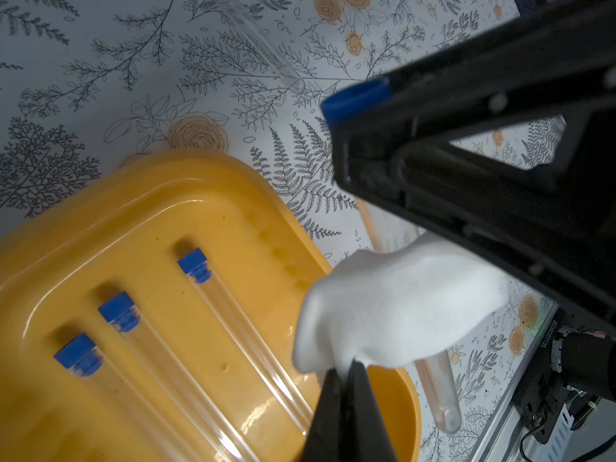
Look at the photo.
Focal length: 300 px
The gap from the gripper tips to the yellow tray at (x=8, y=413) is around 167 millimeters.
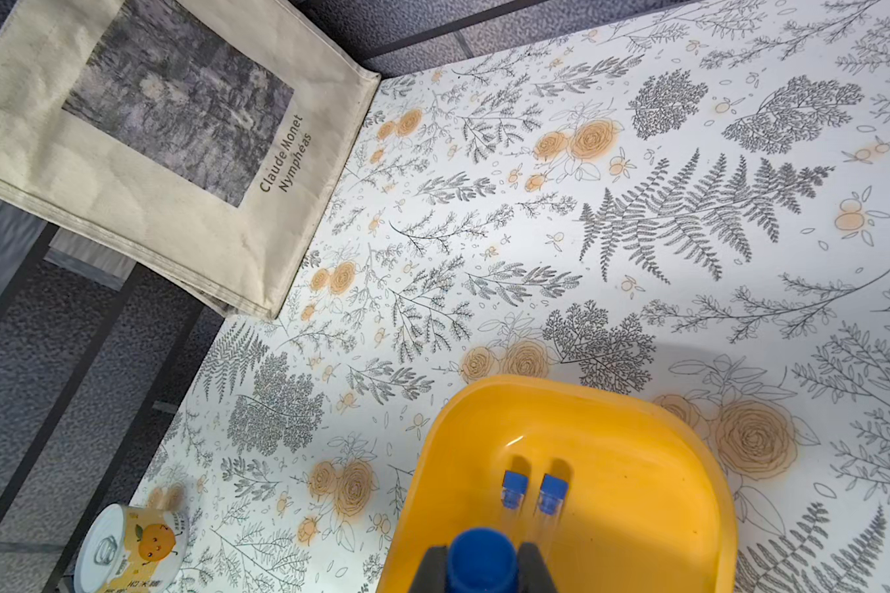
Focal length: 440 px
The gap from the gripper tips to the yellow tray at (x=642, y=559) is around 182 millimeters.
